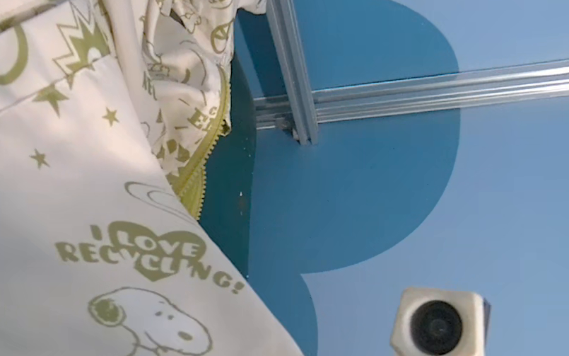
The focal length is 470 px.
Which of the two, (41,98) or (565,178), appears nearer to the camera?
(41,98)

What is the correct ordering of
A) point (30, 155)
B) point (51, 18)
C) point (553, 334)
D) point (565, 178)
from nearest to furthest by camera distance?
point (30, 155), point (51, 18), point (553, 334), point (565, 178)

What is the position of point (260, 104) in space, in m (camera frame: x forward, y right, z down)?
(0.818, -0.041, -0.099)

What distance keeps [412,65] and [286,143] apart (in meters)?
0.216

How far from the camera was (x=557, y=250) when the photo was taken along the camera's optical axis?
67.6 centimetres

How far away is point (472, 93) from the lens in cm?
77.7

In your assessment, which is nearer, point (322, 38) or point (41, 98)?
point (41, 98)

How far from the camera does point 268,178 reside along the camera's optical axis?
0.810 metres

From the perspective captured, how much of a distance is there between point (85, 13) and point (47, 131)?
5.8cm

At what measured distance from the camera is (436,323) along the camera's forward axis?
197mm

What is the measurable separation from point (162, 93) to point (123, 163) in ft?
0.377

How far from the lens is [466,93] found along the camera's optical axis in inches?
30.72

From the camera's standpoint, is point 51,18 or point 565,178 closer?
point 51,18

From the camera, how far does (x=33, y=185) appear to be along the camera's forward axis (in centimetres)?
15.8

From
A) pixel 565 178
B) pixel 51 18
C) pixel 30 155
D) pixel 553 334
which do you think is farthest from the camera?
pixel 565 178

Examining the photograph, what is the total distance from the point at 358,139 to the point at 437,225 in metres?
0.182

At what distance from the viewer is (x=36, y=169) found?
0.536ft

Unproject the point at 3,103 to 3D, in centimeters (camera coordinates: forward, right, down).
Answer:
(17.0, -9.6, -2.2)

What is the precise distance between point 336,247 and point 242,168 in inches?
7.19

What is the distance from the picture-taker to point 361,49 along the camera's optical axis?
750 millimetres

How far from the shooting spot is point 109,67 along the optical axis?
21.8cm

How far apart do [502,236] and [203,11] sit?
1.681 ft

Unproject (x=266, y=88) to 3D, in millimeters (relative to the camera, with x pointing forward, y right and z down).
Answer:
(804, -30, -119)
